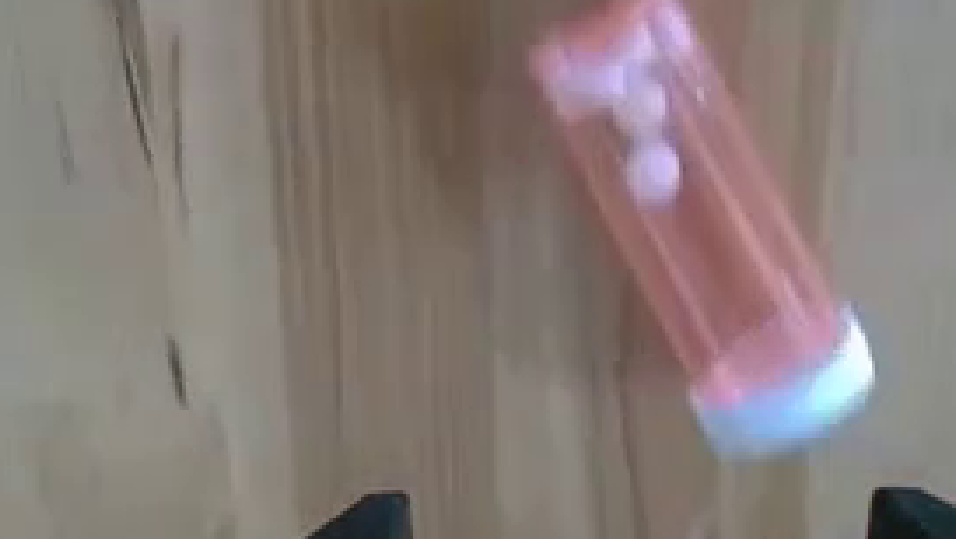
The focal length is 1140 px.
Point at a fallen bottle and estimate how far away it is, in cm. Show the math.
Location: (702, 218)
Edges: (622, 258), (776, 183)
Span in pixels = sqrt((776 - 622)**2 + (258 - 183)**2) = 171 px
True span ~ 2.6 cm
Depth = focal length * true span / span in pixels = 1140 * 2.6 / 171 = 17.3 cm
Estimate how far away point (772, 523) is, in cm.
19.3
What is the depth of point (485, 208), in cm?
17.2
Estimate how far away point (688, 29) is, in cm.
16.3
